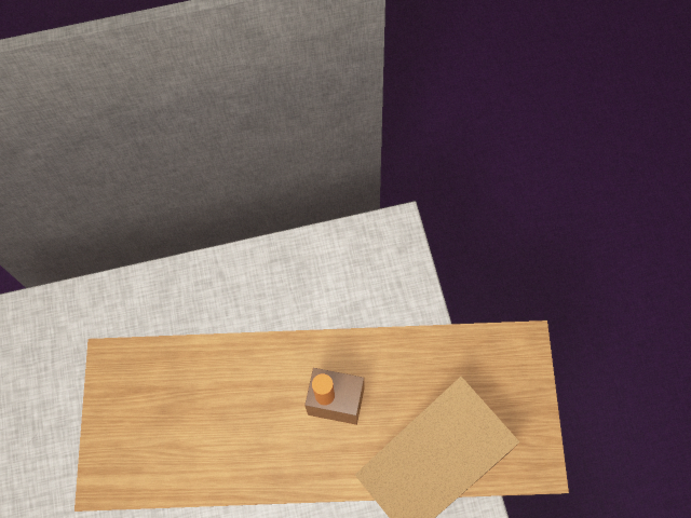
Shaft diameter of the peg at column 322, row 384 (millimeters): 26
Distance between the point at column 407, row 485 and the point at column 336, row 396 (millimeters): 149
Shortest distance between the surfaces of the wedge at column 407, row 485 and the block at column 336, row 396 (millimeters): 49
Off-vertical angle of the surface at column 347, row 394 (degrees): 90
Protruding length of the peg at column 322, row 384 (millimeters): 65
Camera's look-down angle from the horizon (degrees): 69
